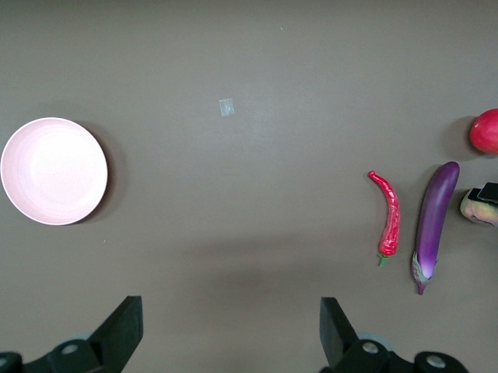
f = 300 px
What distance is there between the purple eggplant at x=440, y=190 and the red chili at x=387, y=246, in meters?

0.132

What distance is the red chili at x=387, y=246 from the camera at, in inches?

21.4

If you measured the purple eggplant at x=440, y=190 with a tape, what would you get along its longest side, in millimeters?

226

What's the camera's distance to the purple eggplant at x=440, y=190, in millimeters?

522

